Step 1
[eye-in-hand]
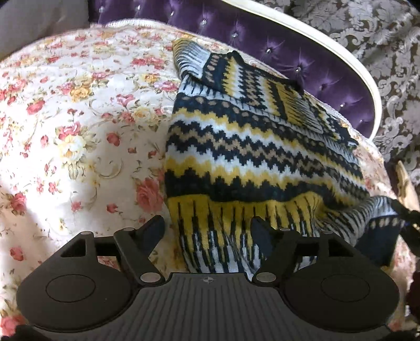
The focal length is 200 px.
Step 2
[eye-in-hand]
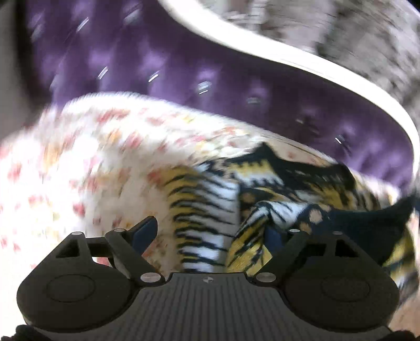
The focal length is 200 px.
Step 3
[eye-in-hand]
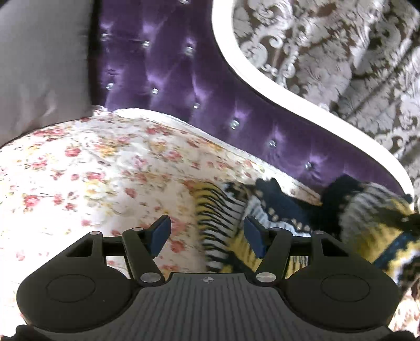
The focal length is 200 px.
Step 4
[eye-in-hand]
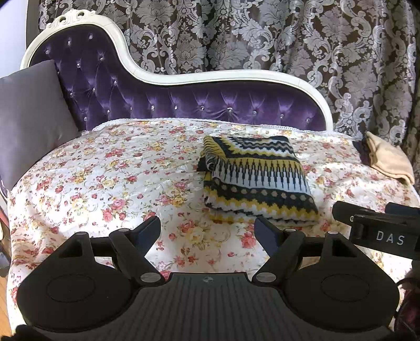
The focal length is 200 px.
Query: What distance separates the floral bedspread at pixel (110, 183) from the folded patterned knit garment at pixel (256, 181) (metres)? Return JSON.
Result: {"result_m": 0.286}
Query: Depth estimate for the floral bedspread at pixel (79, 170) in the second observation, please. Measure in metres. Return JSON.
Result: {"result_m": 0.167}
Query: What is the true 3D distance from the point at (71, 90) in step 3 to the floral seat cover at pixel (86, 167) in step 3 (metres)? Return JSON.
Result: {"result_m": 0.146}
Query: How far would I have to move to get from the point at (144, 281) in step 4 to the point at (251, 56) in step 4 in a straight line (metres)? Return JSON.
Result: {"result_m": 0.675}
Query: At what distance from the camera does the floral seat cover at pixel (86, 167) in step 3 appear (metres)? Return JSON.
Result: {"result_m": 0.212}
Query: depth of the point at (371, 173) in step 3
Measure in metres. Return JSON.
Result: {"result_m": 0.335}
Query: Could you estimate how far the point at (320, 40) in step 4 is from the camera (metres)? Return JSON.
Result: {"result_m": 0.455}
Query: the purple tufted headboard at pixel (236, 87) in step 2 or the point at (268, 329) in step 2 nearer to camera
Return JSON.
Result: {"result": "point at (268, 329) in step 2"}
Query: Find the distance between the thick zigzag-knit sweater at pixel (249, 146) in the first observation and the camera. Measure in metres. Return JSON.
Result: {"result_m": 0.203}
